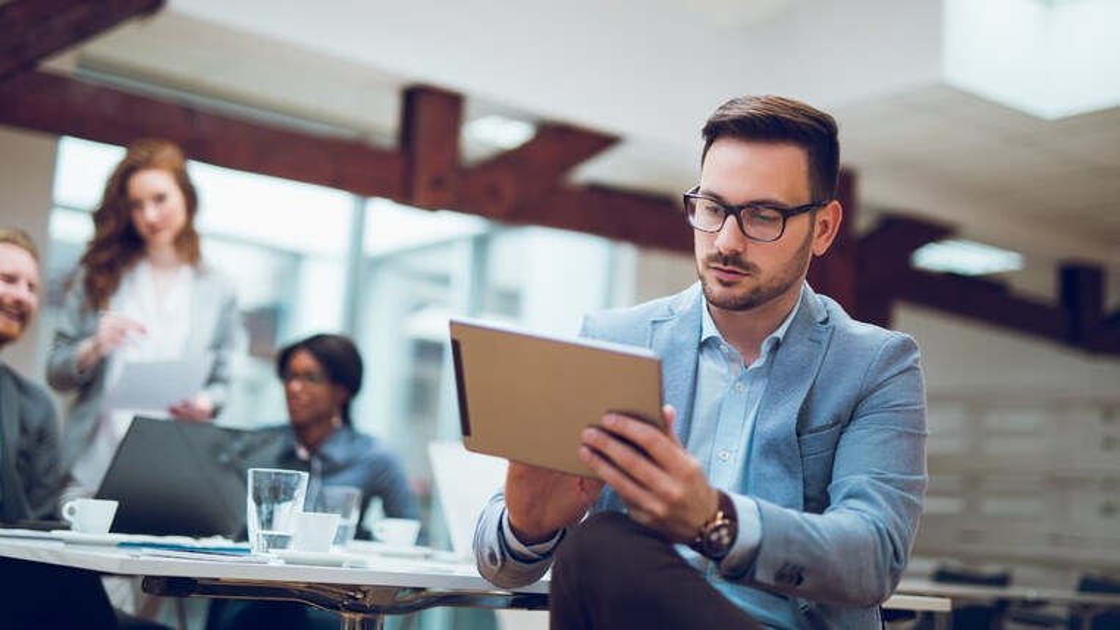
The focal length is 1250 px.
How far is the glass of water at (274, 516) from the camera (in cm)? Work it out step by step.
Edges: (277, 468), (277, 550)
True span ≈ 12.0 cm
Span in pixels = 550 - 468 = 82 px
Distance from the camera = focal length * true span / span in pixels = 1250 * 12.0 / 82 = 182.9 cm
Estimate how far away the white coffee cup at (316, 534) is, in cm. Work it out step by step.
Edges: (294, 532), (336, 532)
True span ≈ 6.1 cm
Span in pixels = 336 - 294 = 42 px
Distance from the camera = focal length * true span / span in pixels = 1250 * 6.1 / 42 = 181.5 cm
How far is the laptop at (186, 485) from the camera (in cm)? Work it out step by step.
Edges: (94, 496), (278, 432)
True span ≈ 35.0 cm
Span in pixels = sqrt((278 - 94)^2 + (496 - 432)^2) = 195 px
Distance from the camera = focal length * true span / span in pixels = 1250 * 35.0 / 195 = 224.4 cm
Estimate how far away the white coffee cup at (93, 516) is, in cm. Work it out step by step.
Edges: (61, 512), (114, 517)
True span ≈ 8.2 cm
Span in pixels = sqrt((114 - 61)^2 + (517 - 512)^2) = 53 px
Distance from the camera = focal length * true span / span in pixels = 1250 * 8.2 / 53 = 193.4 cm
